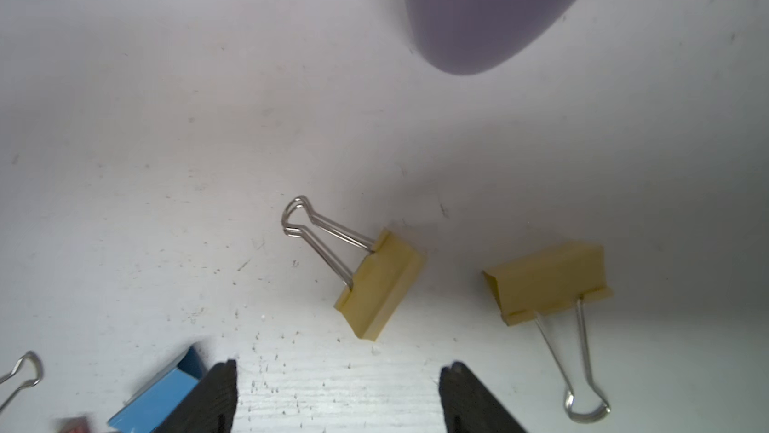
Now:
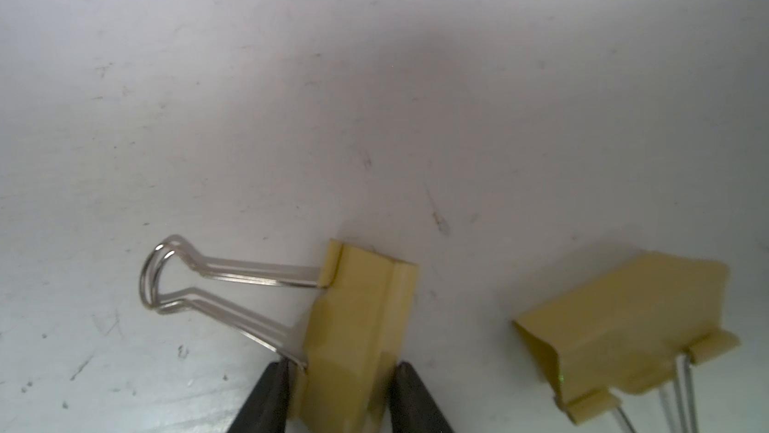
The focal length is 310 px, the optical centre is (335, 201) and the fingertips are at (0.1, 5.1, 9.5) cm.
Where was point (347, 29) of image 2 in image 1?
[400, 96]
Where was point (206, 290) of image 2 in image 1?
[312, 231]
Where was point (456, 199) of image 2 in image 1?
[455, 199]
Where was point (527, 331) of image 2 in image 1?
[487, 274]
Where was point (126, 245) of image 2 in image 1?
[271, 204]
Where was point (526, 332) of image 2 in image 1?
[487, 275]
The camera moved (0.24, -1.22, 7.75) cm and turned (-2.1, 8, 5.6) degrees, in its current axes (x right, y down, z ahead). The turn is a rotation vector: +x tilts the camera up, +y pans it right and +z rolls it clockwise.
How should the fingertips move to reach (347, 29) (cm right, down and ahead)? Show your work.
Match in image 1: (400, 96)
Lens distortion: small
Corrected for the turn = (400, 96) rotated by (2.1, -8, -5.6) degrees = (345, 81)
Parallax in y = 81 - 29 = 52 px
Pixels from centre = 81 - 201 = -120 px
Depth = (focal length * move down - pixels from centre * move ahead) / parallax = (310 * (-1.22) - (-120) * 7.75) / 52 = (-378.2 - (-930)) / 52 = 551.8 / 52 = 10.6 cm
Right of the camera ≈ 0.4 cm
Down from the camera ≈ -5.5 cm
Offset = (right, down, depth) - fingertips = (0.4, -5.5, 10.6) - (0.1, 5.1, 9.5) = (0.3, -10.6, 1.1) cm
Would closing now pinch that exact spot? no
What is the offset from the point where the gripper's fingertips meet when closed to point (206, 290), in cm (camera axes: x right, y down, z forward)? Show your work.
Match in image 1: (312, 231)
Lens distortion: small
Corrected for the turn = (312, 231) rotated by (2.1, -8, -5.6) degrees = (270, 224)
Parallax in y = 224 - 290 = -66 px
Pixels from centre = 224 - 201 = 23 px
Depth = (focal length * move down - pixels from centre * move ahead) / parallax = (310 * (-1.22) - 23 * 7.75) / (-66) = (-378.2 - 178.25) / (-66) = -556.45 / (-66) = 8.4 cm
Right of the camera = (x - centre x) * depth / focal length = (206 - 335) * 8.4 / 310 = -3.5 cm
Down from the camera = (y - centre y) * depth / focal length = (290 - 201) * 8.4 / 310 = 2.4 cm
Offset = (right, down, depth) - fingertips = (-3.5, 2.4, 8.4) - (0.1, 5.1, 9.5) = (-3.6, -2.7, -1.1) cm
Would closing now pinch that exact spot? no
